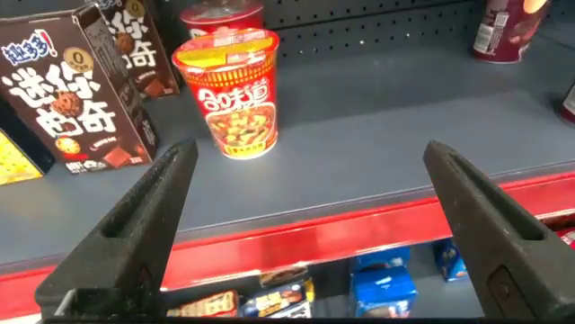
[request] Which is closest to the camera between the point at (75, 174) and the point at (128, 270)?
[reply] the point at (128, 270)
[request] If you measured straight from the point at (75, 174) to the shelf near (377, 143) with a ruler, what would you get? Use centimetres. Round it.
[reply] around 32 cm
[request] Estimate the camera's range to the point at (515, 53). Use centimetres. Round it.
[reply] around 40 cm
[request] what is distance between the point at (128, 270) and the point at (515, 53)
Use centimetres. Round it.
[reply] around 50 cm
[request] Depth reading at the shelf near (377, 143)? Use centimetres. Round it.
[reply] around 30 cm
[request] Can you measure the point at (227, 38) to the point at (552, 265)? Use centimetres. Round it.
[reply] around 27 cm
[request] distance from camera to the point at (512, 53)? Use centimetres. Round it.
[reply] around 40 cm
